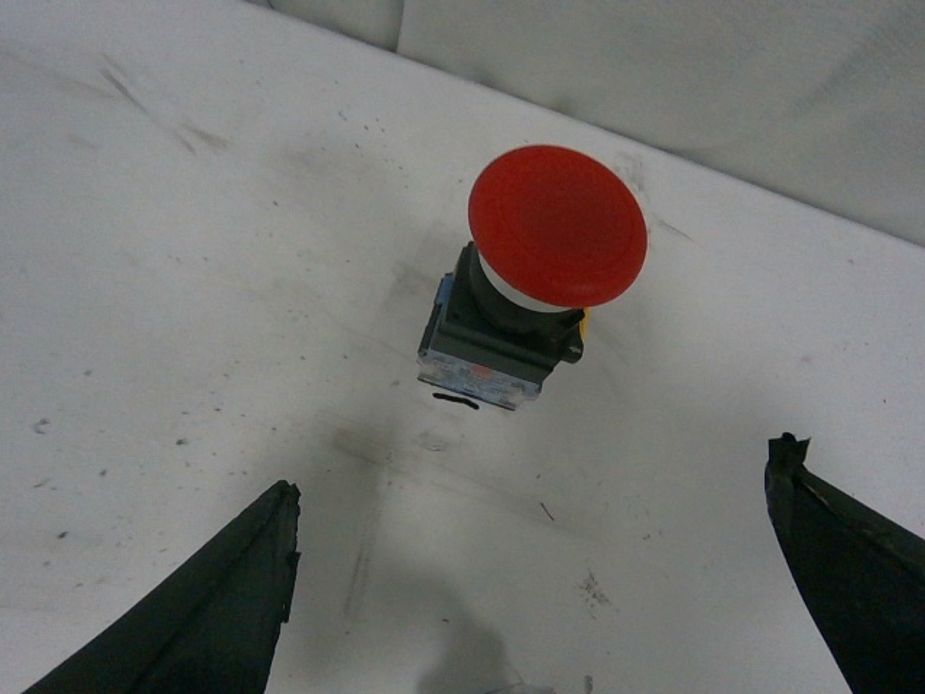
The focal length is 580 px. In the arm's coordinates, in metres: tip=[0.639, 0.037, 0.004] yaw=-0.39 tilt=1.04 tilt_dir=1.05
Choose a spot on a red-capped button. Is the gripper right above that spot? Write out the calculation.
Red-capped button: at (557, 224)
Going straight down, the gripper lands at: (435, 549)
Error right in the picture ≈ 0.008 m
Error up in the picture ≈ 0.050 m
Picture right, in the arm's axes = (cos(yaw), sin(yaw)) = (cos(-0.39), sin(-0.39)) = (0.925, -0.380)
Picture up, in the arm's axes = (-sin(yaw), cos(yaw)) = (0.380, 0.925)
Move = error right * picture right + error up * picture up = 0.008 * (0.925, -0.380) + 0.050 * (0.380, 0.925) = (0.026, 0.043) m
Target = tip + move = (0.639, 0.037) + (0.026, 0.043) = (0.665, 0.080) m
Length of the move = sqrt(0.026^2 + 0.043^2) = 0.050 m
Lined up (within 0.02 m)? 0.050 >= 0.02, so no
